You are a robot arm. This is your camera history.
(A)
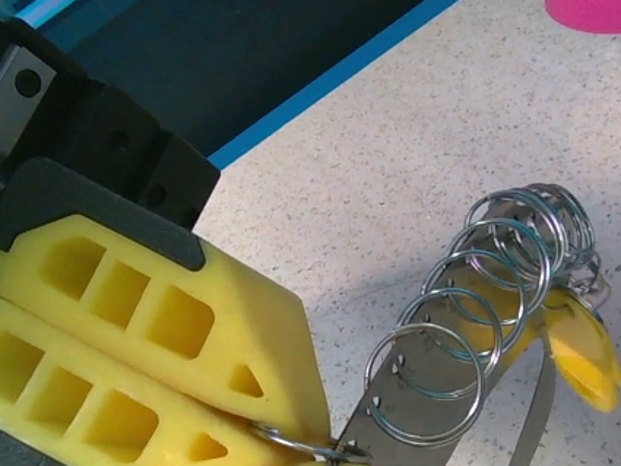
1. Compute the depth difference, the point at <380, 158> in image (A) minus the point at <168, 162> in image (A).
Relative to the camera, the point at <380, 158> in image (A) is deeper than the point at <168, 162> in image (A) by 33.6 centimetres.
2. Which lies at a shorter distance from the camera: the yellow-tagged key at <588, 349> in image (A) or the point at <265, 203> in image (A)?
Comparing the yellow-tagged key at <588, 349> in image (A) with the point at <265, 203> in image (A), the nearer to the camera is the yellow-tagged key at <588, 349> in image (A).
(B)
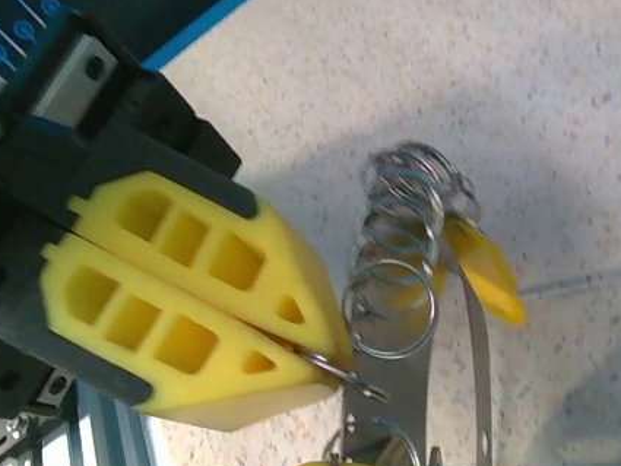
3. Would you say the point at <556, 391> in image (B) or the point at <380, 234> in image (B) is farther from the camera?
Checking the point at <556, 391> in image (B) against the point at <380, 234> in image (B), the farther from the camera turns out to be the point at <556, 391> in image (B).
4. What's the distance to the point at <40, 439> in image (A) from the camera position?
The distance from the camera to the point at <40, 439> in image (A) comes out to 9.4 centimetres.
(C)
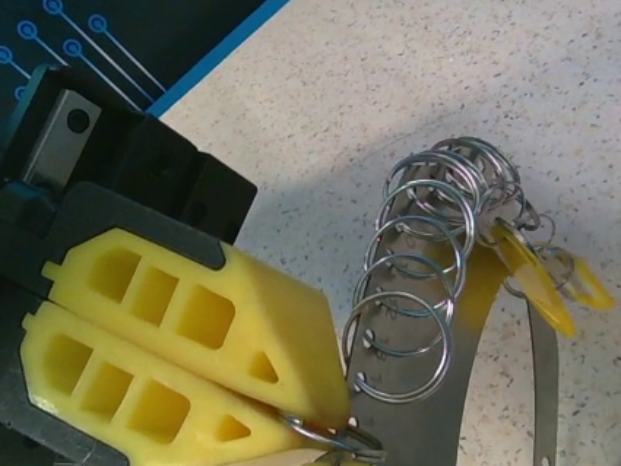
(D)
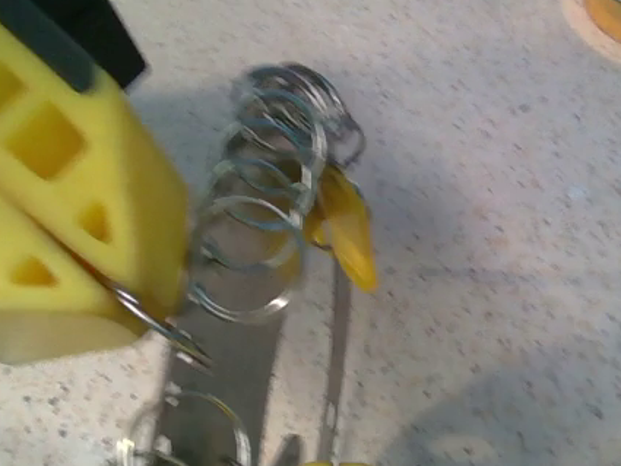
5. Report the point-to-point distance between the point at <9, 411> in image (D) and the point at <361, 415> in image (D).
The point at <361, 415> in image (D) lies at a distance from the point at <9, 411> in image (D) of about 15.0 centimetres.
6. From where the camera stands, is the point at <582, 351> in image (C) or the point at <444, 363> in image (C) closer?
Of the point at <582, 351> in image (C) and the point at <444, 363> in image (C), the lower depth value goes to the point at <444, 363> in image (C).
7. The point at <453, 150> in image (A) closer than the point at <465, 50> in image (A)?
Yes
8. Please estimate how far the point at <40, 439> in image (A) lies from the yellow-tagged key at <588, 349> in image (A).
The Euclidean distance from the point at <40, 439> in image (A) to the yellow-tagged key at <588, 349> in image (A) measures 13.0 centimetres.
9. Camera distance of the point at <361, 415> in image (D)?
The point at <361, 415> in image (D) lies at roughly 21.2 centimetres from the camera.
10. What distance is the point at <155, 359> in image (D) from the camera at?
The point at <155, 359> in image (D) appears at a camera distance of 24.4 centimetres.
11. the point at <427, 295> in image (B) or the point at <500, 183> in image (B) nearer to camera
Between the point at <427, 295> in image (B) and the point at <500, 183> in image (B), the one that comes first in depth is the point at <427, 295> in image (B).
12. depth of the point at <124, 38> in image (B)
The point at <124, 38> in image (B) sits 64.7 centimetres from the camera.
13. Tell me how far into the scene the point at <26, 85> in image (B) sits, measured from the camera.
Relative to the camera, the point at <26, 85> in image (B) sits at a depth of 14.2 centimetres.
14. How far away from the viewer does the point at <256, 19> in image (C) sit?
Looking through the camera, the point at <256, 19> in image (C) is about 63.0 centimetres away.
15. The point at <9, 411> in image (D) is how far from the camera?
Relative to the camera, the point at <9, 411> in image (D) sits at a depth of 24.1 centimetres.
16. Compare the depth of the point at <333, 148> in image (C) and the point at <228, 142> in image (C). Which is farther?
Between the point at <333, 148> in image (C) and the point at <228, 142> in image (C), the one lying at greater depth is the point at <228, 142> in image (C).
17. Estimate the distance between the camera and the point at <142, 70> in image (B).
The camera sees the point at <142, 70> in image (B) at a depth of 16.3 centimetres.
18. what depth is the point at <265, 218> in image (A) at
In camera coordinates, the point at <265, 218> in image (A) has a depth of 51.5 centimetres.
